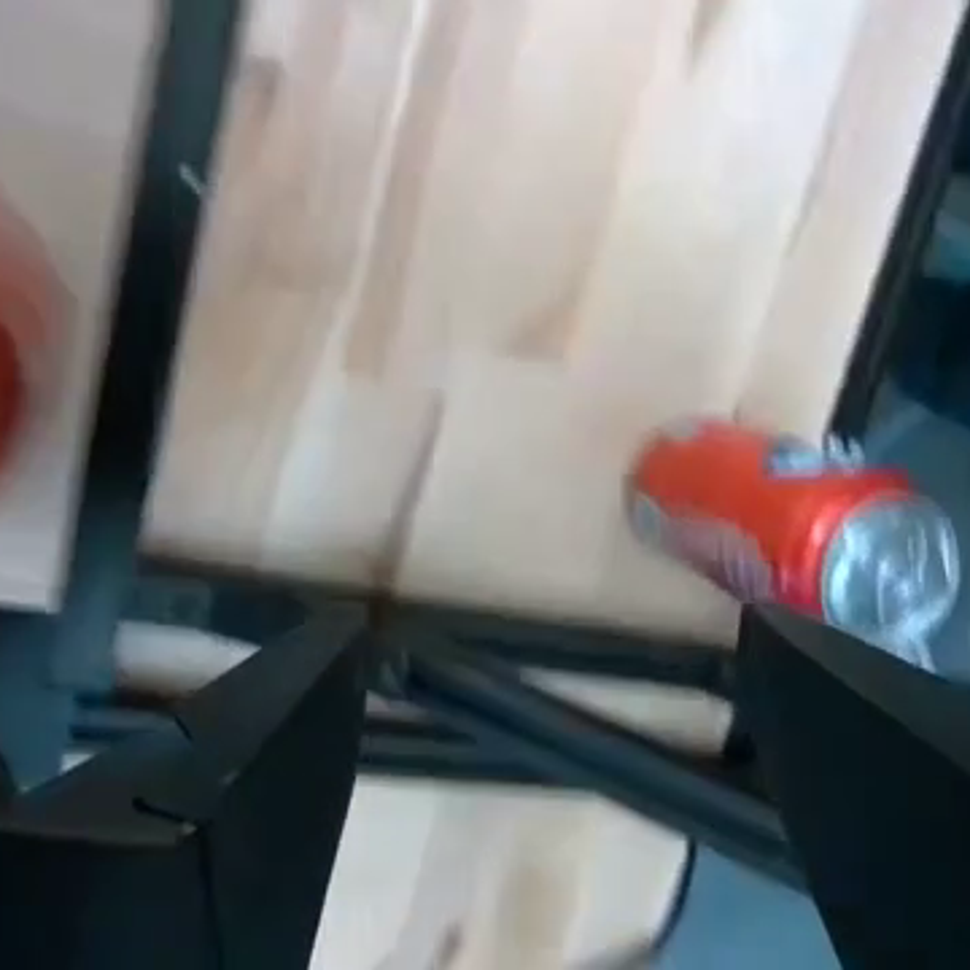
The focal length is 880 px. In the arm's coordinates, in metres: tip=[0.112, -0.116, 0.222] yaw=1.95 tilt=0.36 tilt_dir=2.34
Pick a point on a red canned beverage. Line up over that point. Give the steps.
Red canned beverage: at (809, 529)
Where the gripper would land: (305, 415)
Error right in the image ≈ 0.147 m
Error up in the image ≈ -0.031 m
Image right, in the arm's axes = (cos(yaw), sin(yaw)) = (cos(1.95), sin(1.95)) = (-0.370, 0.929)
Image up, in the arm's axes = (-sin(yaw), cos(yaw)) = (-0.929, -0.370)
Move = error right × image right + error up × image up = 0.147 × (-0.370, 0.929) + (-0.031) × (-0.929, -0.370) = (-0.026, 0.148) m
Goal = tip + move = (0.112, -0.116) + (-0.026, 0.148) = (0.086, 0.032) m
Length of the move = √((-0.026)² + 0.148²) = 0.150 m
Lined up before the move (within 0.02 m)? 0.150 ≥ 0.02, so no
